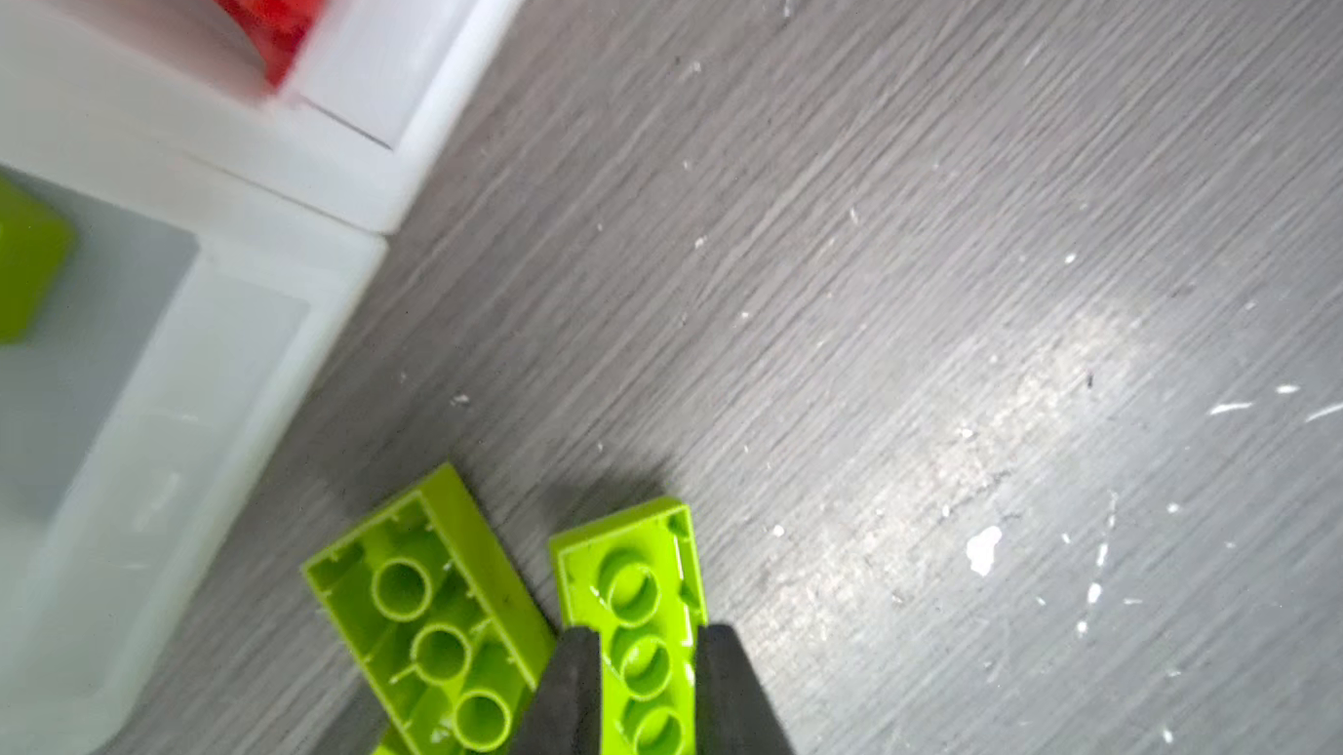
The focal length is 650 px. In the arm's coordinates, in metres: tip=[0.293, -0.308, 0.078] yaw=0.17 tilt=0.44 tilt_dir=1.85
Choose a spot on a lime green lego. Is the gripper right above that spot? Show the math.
Lime green lego: pixel (635, 577)
Where the gripper would land: (648, 530)
Offset right in the image ~ -0.003 m
Offset up in the image ~ -0.010 m
Image right, in the arm's axes = (cos(yaw), sin(yaw)) = (cos(0.17), sin(0.17)) = (0.986, 0.169)
Image up, in the arm's axes = (-sin(yaw), cos(yaw)) = (-0.169, 0.986)
Move = offset right * image right + offset up * image up = -0.003 * (0.986, 0.169) + (-0.010) * (-0.169, 0.986) = (-0.001, -0.010) m
New position = tip + move = (0.293, -0.308) + (-0.001, -0.010) = (0.292, -0.318) m
Length of the move = sqrt((-0.001)**2 + (-0.010)**2) = 0.010 m
Lined up (within 0.02 m)? 0.010 < 0.02, so yes
